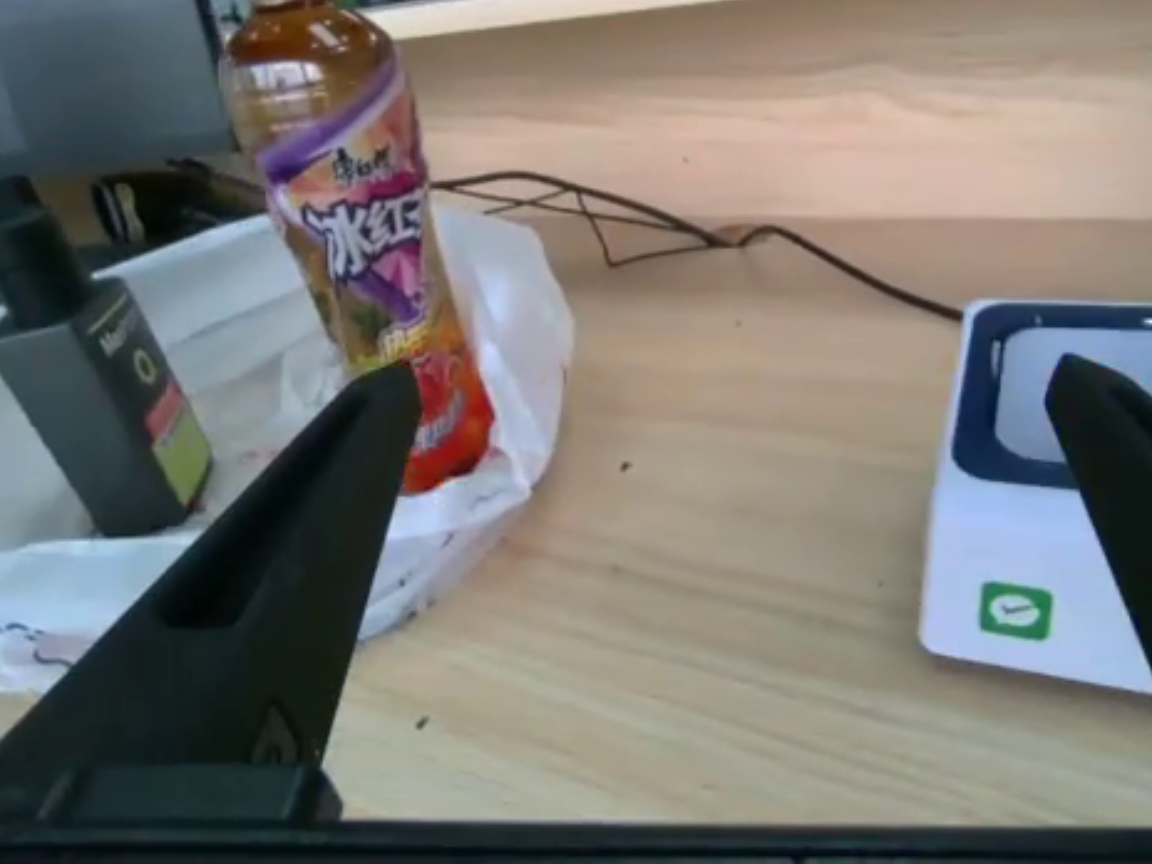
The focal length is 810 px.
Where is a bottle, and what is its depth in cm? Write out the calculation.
Pixel: (311, 70)
Edge pixels: (289, 244), (425, 199)
Size in pixels = sqrt((425 - 289)^2 + (244 - 199)^2) = 143 px
True size: about 5.3 cm
Depth = focal length * true size / size in pixels = 810 * 5.3 / 143 = 30.0 cm
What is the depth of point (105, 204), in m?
0.77
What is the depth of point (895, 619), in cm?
26.9
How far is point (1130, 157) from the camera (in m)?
0.51
